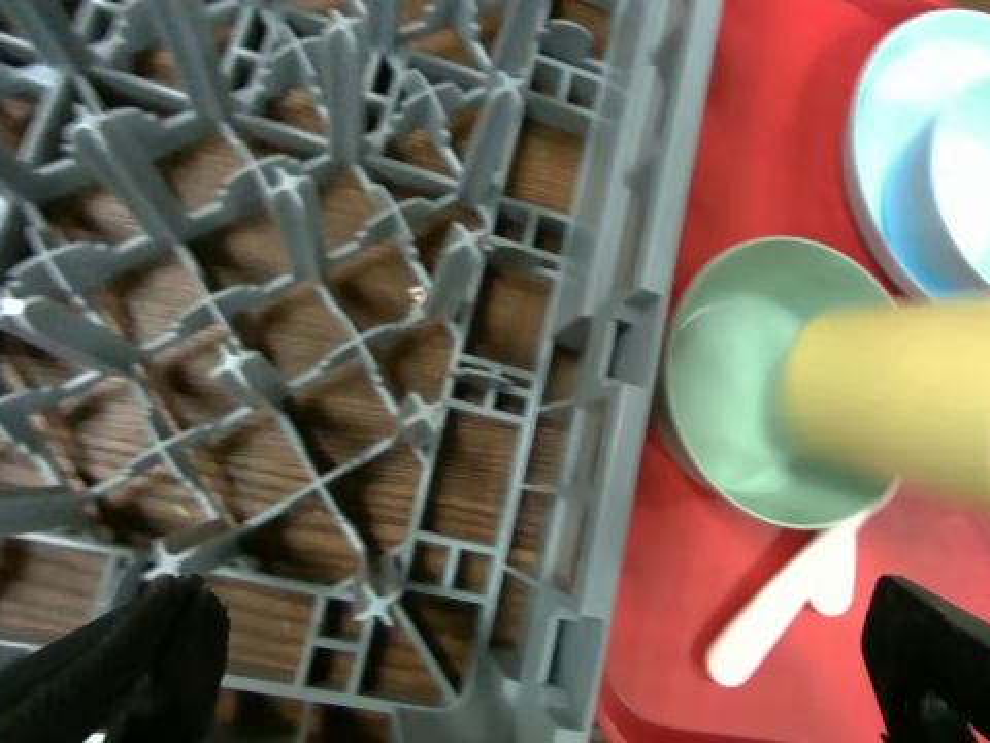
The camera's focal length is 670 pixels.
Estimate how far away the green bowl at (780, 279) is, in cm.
27.8
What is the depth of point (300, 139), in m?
0.265
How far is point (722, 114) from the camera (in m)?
0.336
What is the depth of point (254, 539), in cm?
24.9
